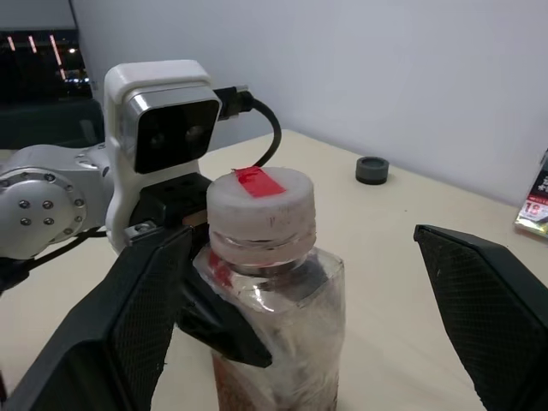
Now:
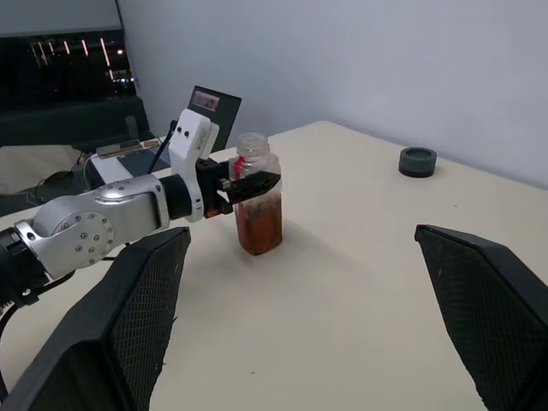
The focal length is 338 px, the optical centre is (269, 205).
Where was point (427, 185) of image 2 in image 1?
[382, 192]
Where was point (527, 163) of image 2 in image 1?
[466, 172]
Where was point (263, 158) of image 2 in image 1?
moved
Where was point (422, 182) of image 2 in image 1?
[377, 190]
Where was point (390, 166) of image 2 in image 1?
[346, 174]
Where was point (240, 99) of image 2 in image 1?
hidden
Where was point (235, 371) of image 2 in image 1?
[206, 372]
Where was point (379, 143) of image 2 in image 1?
[337, 152]
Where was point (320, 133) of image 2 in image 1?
[282, 141]
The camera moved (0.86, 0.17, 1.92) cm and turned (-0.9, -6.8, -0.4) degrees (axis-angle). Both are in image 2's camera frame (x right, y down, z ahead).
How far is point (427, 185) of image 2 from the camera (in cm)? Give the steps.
In image 1: (382, 192)
Lens distortion: small
Corrected for the turn = (382, 192) rotated by (0.9, 6.8, 0.4) degrees = (429, 187)
Disparity in x = 429 - 427 = 2 px, too small to triangulate
Estimated depth ~ 57.4 cm
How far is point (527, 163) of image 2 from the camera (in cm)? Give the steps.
In image 1: (466, 172)
Lens distortion: small
Corrected for the turn = (466, 172) rotated by (0.9, 6.8, 0.4) degrees = (525, 165)
Disparity in x = 525 - 527 = -2 px, too small to triangulate
Estimated depth ~ 55.0 cm
